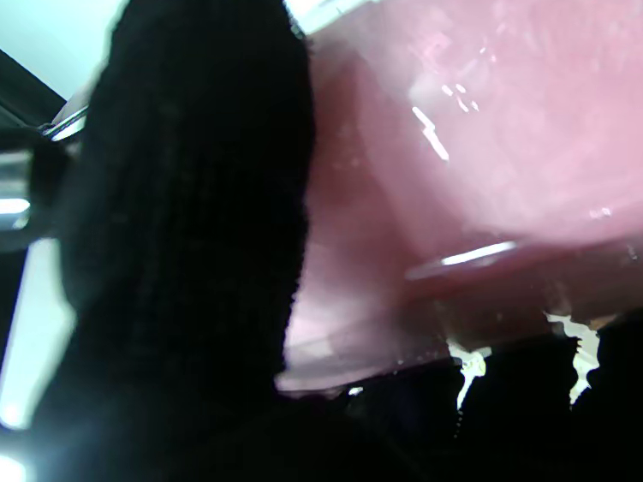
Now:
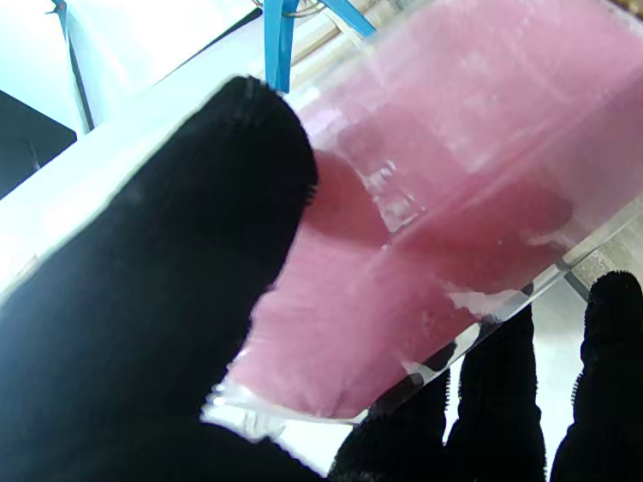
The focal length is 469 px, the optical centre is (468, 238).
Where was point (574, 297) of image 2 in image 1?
out of view
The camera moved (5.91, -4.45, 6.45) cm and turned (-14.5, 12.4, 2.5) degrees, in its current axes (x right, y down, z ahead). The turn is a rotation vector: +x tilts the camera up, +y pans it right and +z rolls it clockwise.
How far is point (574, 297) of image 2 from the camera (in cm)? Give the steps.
Match in image 1: out of view, so can't triangulate
Depth by eye ≈ 51.5 cm
